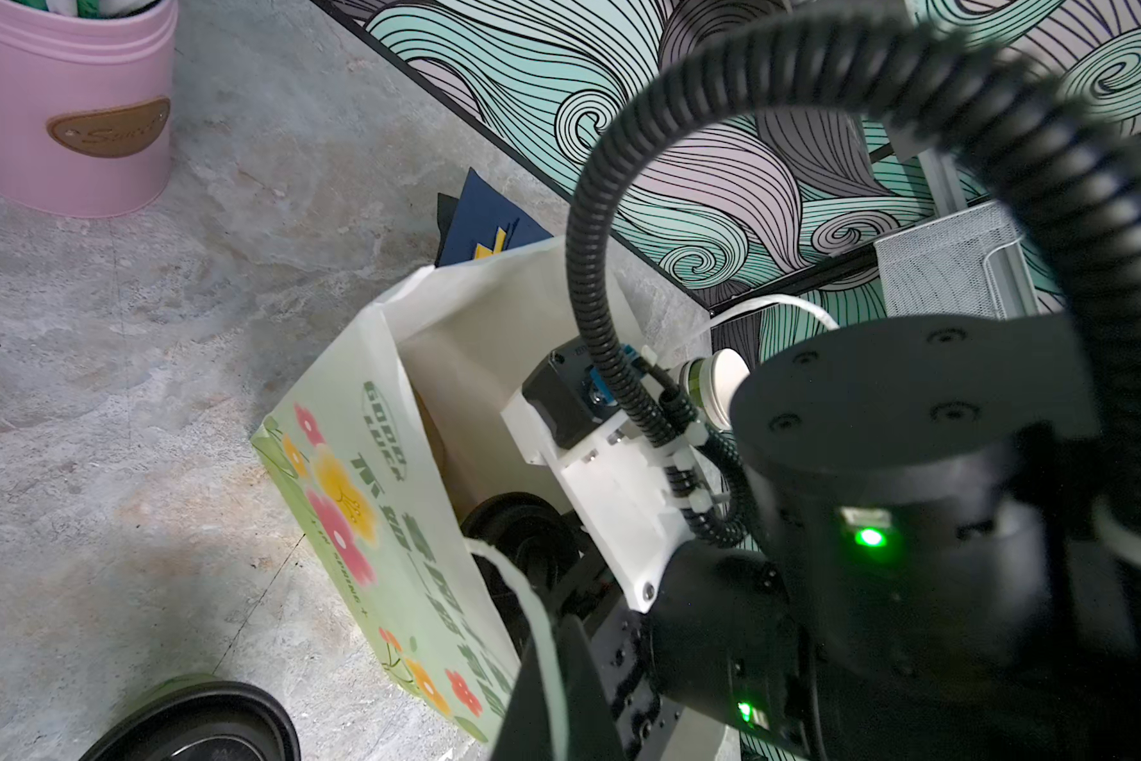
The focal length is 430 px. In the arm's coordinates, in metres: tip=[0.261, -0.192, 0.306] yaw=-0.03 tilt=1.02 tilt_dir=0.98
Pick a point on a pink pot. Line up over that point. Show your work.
Pink pot: pixel (58, 86)
Spot straight below the gripper: (269, 582)
Gap right in the picture ≈ -0.144 m
Gap up in the picture ≈ 0.209 m
Picture right, in the arm's axes = (cos(yaw), sin(yaw)) = (cos(-0.03), sin(-0.03)) = (1.000, -0.030)
Picture up, in the arm's axes = (-sin(yaw), cos(yaw)) = (0.030, 1.000)
Move = gap right * picture right + gap up * picture up = -0.144 * (1.000, -0.030) + 0.209 * (0.030, 1.000) = (-0.138, 0.213) m
Target = tip + move = (0.261, -0.192) + (-0.138, 0.213) = (0.123, 0.021) m
Distance to move = sqrt((-0.138)^2 + 0.213^2) = 0.254 m
Lined up already (within 0.02 m)? 0.254 >= 0.02, so no
